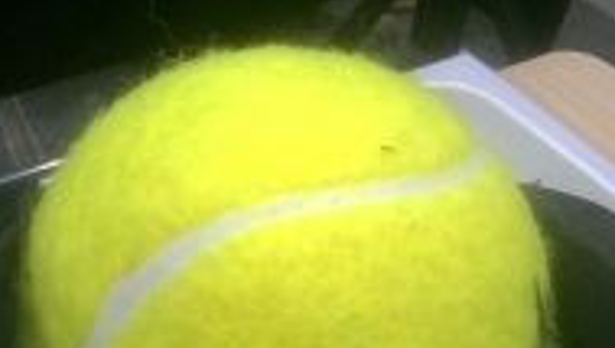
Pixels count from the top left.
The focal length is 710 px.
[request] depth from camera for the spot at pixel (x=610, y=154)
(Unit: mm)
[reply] 418 mm
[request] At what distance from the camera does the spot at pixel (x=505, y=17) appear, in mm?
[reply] 1403 mm
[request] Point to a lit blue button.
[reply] The camera can't see the lit blue button from here.
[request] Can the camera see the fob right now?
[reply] no
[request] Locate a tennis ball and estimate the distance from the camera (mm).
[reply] (x=287, y=310), 69 mm
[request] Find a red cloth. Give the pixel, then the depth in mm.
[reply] No red cloth in view, so I can't say.
